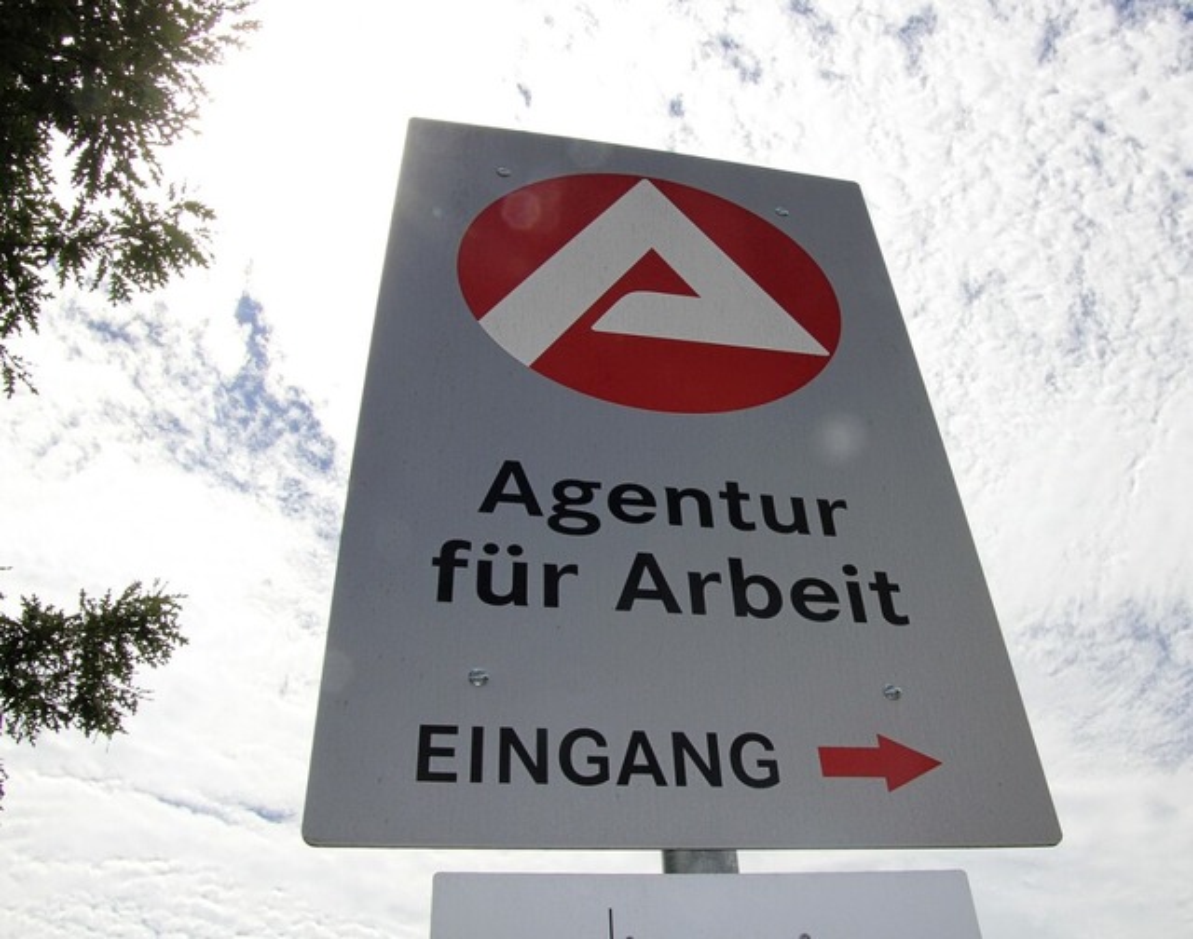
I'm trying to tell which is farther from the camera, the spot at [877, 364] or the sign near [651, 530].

the spot at [877, 364]

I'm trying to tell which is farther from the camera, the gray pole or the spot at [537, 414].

the spot at [537, 414]

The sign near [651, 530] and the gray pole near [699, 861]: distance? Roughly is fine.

0.3 m

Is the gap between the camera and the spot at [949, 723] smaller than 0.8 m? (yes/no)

no

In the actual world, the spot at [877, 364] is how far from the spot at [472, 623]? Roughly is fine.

0.6 m

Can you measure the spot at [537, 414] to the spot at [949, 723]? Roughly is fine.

0.5 m

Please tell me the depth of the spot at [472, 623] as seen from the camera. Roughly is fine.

1.2 m

